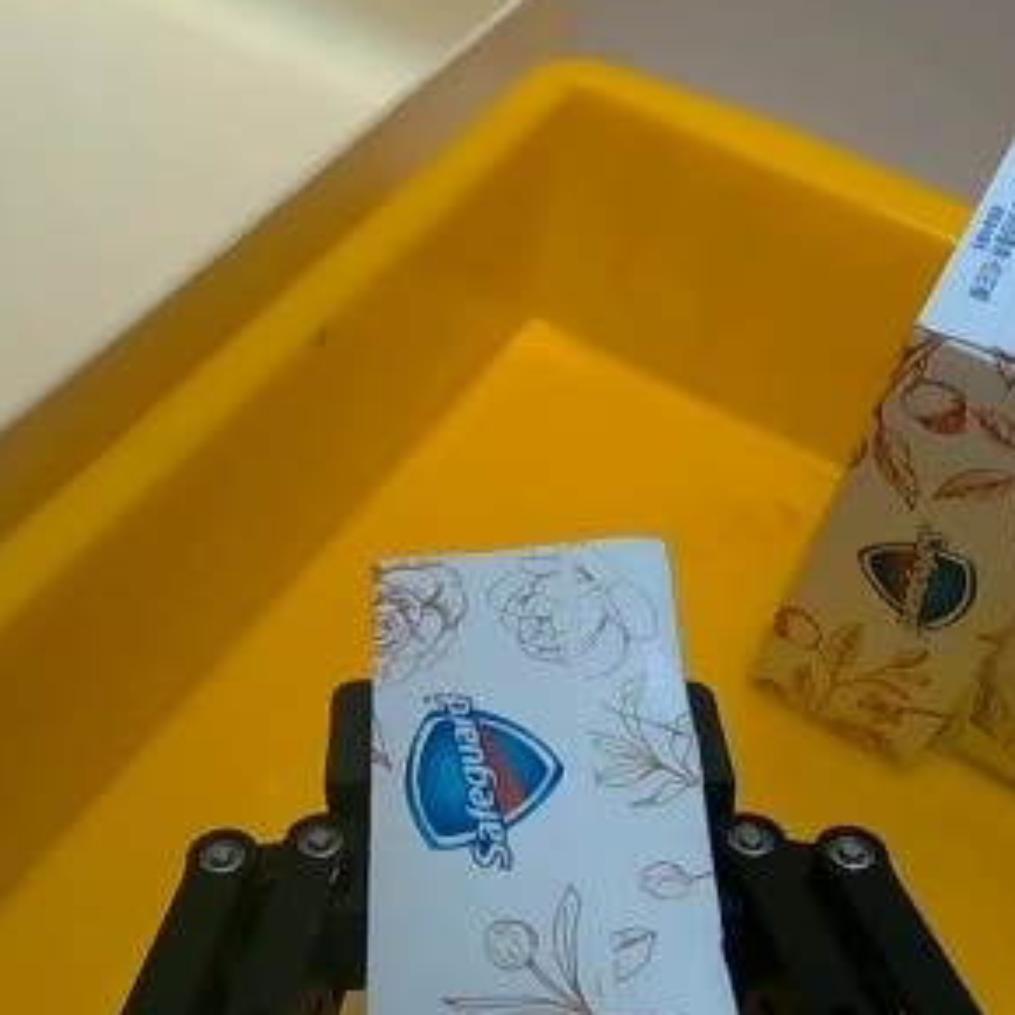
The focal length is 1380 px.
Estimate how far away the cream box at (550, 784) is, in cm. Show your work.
True size ≈ 3.5 cm
Edge pixels: (371, 788), (704, 781)
Size in pixels = sqrt((704 - 371)^2 + (788 - 781)^2) = 333 px
Distance = focal length * true size / size in pixels = 1380 * 3.5 / 333 = 14.5 cm
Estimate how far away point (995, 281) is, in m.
0.210
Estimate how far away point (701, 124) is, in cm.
28.9
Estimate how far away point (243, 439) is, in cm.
22.8
